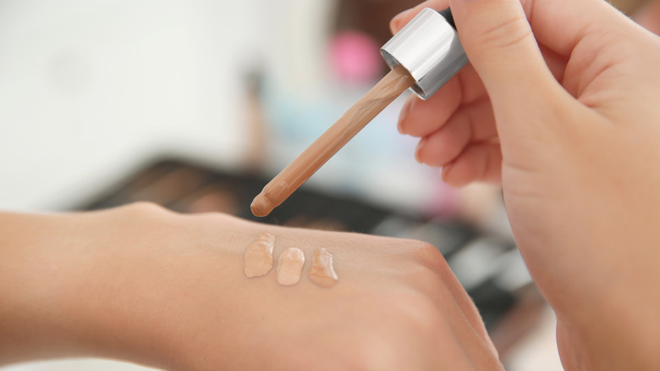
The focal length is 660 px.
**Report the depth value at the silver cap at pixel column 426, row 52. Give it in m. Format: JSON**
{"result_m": 0.173}

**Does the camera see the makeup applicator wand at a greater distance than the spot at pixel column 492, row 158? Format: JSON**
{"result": false}

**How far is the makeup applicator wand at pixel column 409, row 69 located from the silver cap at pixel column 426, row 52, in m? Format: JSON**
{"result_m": 0.007}

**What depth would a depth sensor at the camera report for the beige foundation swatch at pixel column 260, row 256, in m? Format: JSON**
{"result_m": 0.179}

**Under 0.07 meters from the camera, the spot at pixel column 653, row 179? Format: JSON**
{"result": false}

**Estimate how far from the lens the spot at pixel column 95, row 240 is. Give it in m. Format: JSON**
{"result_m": 0.194}

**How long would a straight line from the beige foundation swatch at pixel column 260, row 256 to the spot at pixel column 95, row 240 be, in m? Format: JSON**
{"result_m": 0.053}

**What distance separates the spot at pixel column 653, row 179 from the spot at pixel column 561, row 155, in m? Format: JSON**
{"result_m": 0.021}

